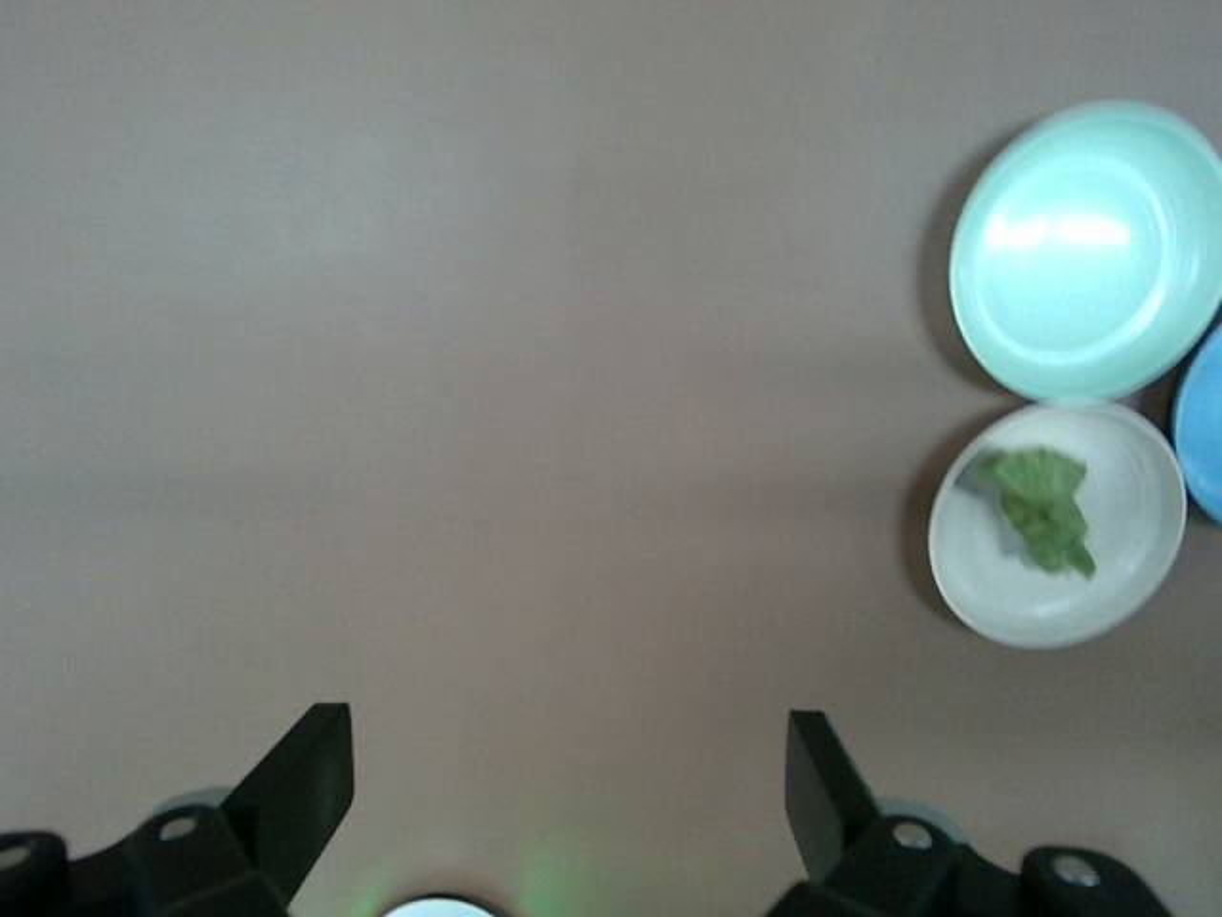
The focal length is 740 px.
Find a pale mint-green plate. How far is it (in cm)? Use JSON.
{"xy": [1083, 247], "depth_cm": 52.8}
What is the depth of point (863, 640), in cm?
61.0
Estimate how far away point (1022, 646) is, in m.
0.61
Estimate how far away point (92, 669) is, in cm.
61.1
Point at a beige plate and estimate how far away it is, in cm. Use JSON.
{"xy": [1131, 579], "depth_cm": 58.2}
